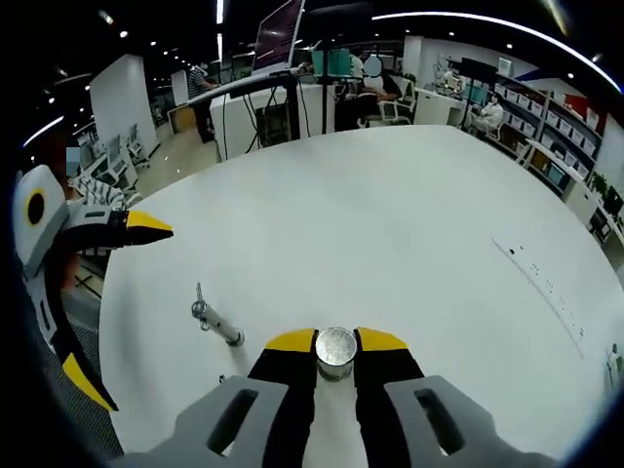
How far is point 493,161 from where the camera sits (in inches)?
18.01

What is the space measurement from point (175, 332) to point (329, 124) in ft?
6.702

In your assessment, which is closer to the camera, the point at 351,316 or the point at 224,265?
the point at 351,316

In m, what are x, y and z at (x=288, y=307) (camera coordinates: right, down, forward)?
(-0.033, 0.063, 0.178)

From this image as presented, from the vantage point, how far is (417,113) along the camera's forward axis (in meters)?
2.661

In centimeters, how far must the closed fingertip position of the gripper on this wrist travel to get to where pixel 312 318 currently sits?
4.8

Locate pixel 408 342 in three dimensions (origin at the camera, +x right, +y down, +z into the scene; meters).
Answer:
(0.071, 0.089, 0.150)

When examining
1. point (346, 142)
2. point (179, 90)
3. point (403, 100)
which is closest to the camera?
point (346, 142)

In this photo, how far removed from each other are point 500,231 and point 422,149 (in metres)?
0.290

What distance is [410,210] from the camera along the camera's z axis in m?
0.271

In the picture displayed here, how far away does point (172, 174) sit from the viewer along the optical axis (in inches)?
80.13

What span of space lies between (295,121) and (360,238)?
0.579 m

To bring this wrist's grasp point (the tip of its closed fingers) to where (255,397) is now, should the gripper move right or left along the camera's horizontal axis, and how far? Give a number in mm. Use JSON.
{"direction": "left", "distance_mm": 28}

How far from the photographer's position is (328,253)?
8.67 inches

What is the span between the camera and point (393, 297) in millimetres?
182

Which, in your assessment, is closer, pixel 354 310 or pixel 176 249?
pixel 354 310

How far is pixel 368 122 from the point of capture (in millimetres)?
1990

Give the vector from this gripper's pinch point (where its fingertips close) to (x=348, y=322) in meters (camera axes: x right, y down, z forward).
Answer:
(0.016, 0.011, 0.042)

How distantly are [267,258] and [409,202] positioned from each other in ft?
0.698

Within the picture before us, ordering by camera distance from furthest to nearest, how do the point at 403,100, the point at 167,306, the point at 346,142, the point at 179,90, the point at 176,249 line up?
the point at 179,90, the point at 403,100, the point at 346,142, the point at 176,249, the point at 167,306

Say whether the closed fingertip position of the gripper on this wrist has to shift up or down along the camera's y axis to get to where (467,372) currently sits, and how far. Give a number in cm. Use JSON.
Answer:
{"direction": "down", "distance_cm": 5.8}

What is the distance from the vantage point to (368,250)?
0.731ft

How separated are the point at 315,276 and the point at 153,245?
0.250 metres

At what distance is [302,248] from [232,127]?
1745 millimetres

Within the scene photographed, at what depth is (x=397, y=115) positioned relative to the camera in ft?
6.593

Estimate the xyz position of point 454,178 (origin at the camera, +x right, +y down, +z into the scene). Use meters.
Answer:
(0.260, -0.119, 0.343)

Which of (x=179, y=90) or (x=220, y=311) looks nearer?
(x=220, y=311)
